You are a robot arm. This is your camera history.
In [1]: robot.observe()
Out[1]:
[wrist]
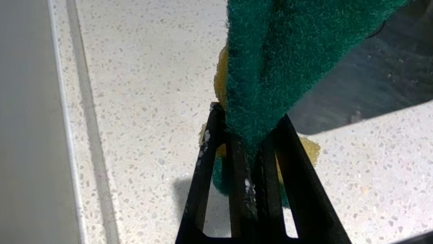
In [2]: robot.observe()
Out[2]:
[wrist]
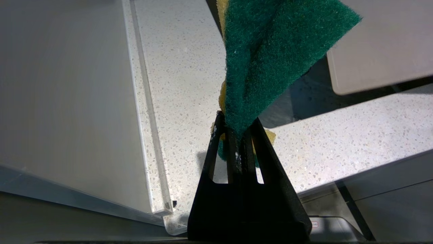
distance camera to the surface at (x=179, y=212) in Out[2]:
28.5 cm.
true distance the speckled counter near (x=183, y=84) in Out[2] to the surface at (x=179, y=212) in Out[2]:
20.8 cm.
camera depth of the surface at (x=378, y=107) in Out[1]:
35.7 cm.
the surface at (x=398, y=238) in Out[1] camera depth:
29.8 cm.
